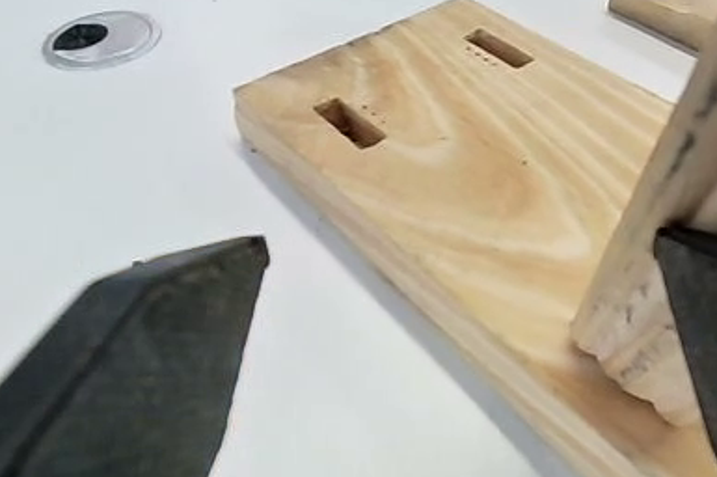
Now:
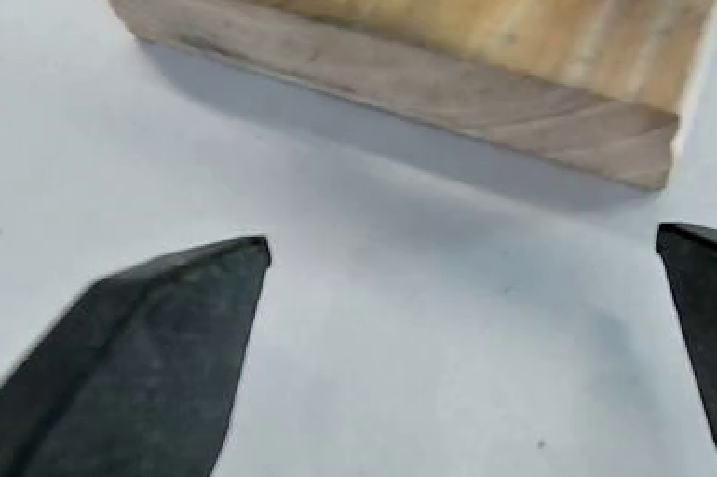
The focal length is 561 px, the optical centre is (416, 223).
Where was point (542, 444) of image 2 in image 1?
out of view
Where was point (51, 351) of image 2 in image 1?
on the gripper
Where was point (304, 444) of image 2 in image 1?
out of view
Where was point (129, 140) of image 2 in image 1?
hidden
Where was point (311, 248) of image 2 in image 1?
out of view
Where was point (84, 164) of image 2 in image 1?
hidden
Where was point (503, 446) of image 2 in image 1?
out of view
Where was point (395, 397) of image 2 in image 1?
out of view
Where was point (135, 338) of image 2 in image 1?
on the gripper
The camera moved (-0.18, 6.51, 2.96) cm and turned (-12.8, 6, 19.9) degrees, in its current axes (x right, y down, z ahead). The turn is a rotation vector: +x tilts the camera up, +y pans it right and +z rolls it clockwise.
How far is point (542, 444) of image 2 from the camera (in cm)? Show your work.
Match in image 1: out of view, so can't triangulate
Estimated depth ≈ 11.2 cm
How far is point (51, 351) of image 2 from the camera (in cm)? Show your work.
Match in image 1: it moves with the camera, so can't triangulate
Estimated depth ≈ 5.9 cm
